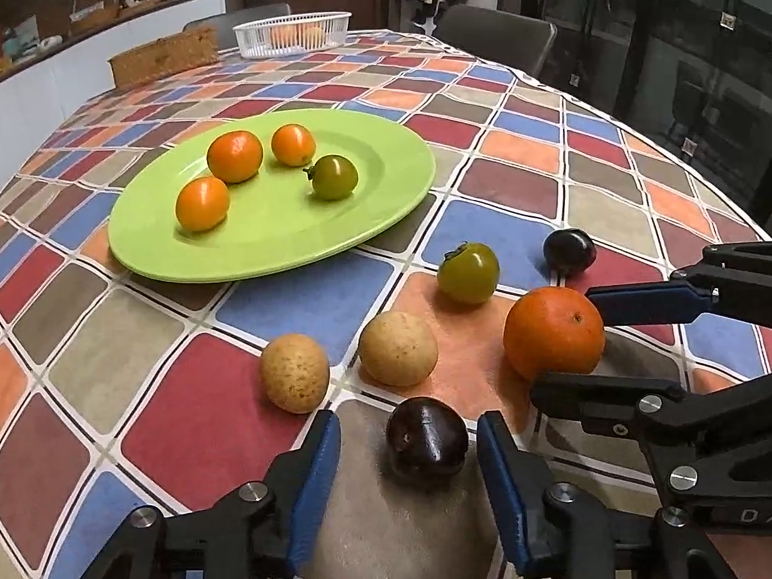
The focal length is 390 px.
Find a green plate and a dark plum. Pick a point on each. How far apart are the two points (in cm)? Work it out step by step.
Green plate: pixel (261, 254), depth ≈ 16.8 cm
Dark plum: pixel (426, 444), depth ≈ 11.2 cm
Difference in the image plane ≈ 10.0 cm
Depth difference = 16.8 − 11.2 = 5.6 cm
Distance = √(difference in the image plane² + depth difference²) = √(10.0² + 5.6²) = 11.5 cm
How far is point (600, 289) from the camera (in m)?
0.155
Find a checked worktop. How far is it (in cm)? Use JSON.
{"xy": [100, 398], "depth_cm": 13.1}
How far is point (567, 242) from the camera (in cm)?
18.3
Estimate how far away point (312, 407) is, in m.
0.131
